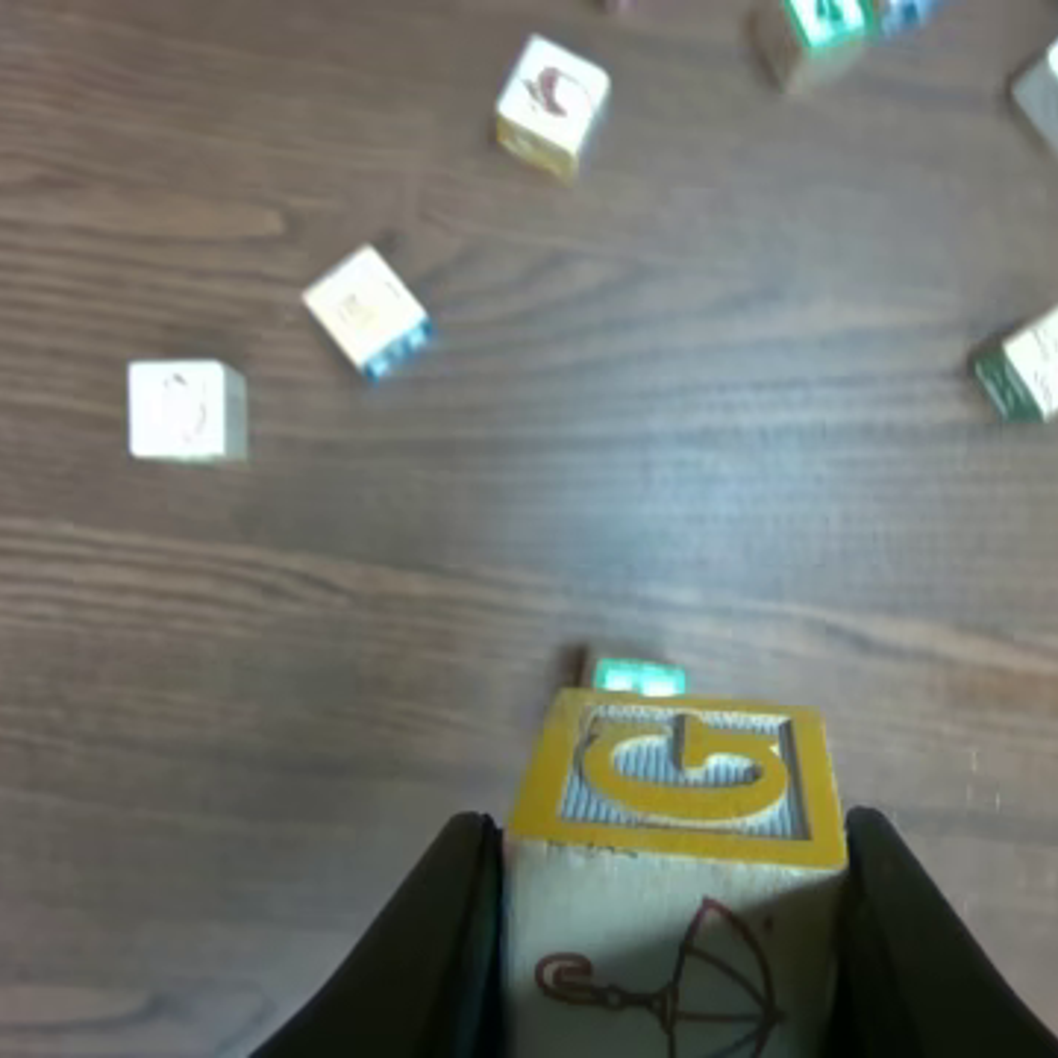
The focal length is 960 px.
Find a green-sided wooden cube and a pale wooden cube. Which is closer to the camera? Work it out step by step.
Green-sided wooden cube: at (1038, 368), depth ~ 34.5 cm
Pale wooden cube: at (183, 392), depth ~ 31.0 cm
Comparison: 31.0 < 34.5
Answer: pale wooden cube
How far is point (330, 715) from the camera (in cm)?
34.3
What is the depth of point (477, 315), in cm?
35.2
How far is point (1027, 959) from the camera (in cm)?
37.4
